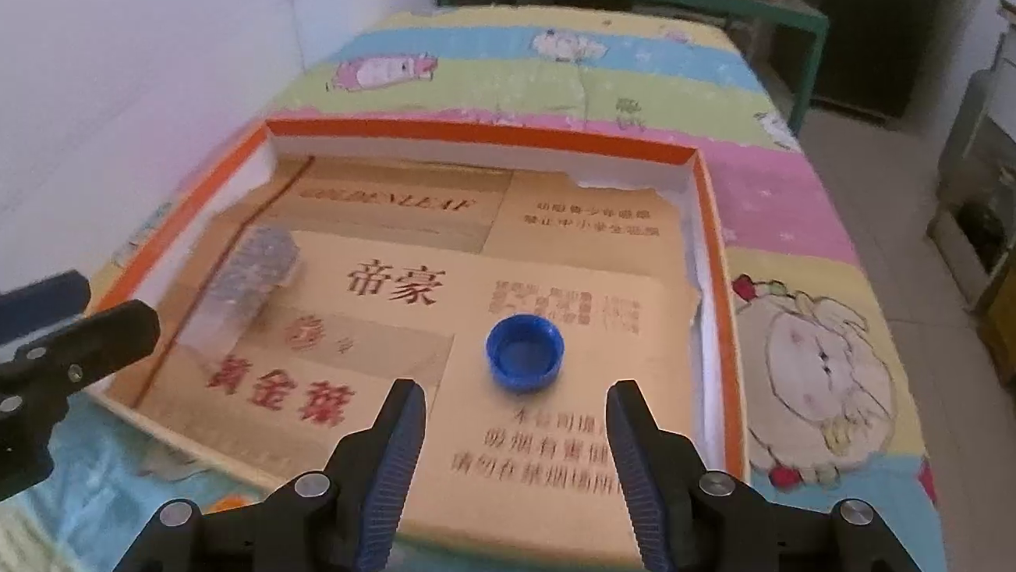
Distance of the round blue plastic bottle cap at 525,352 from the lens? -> approx. 19.3 centimeters
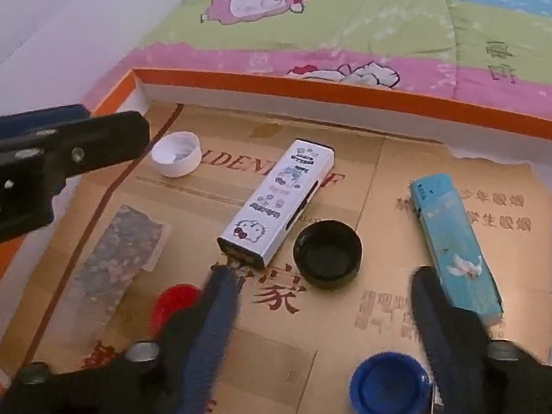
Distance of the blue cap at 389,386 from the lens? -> approx. 13.6 centimeters
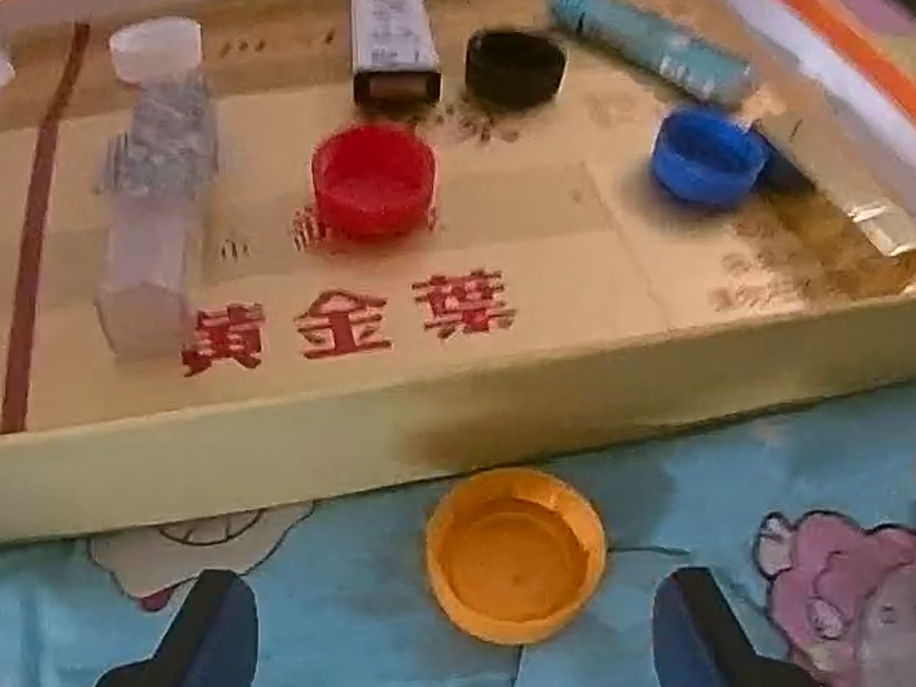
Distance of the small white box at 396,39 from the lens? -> approx. 24.3 centimeters
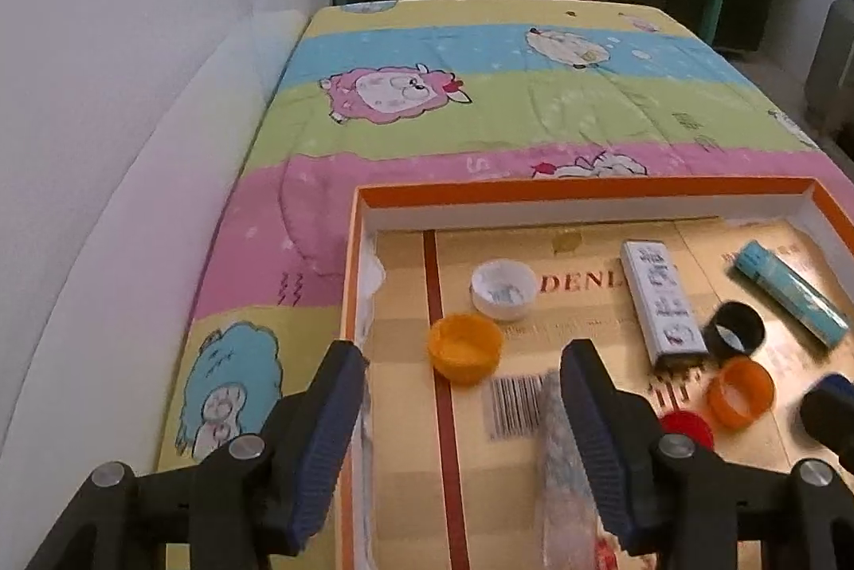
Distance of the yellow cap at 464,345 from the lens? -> approx. 20.0 centimeters
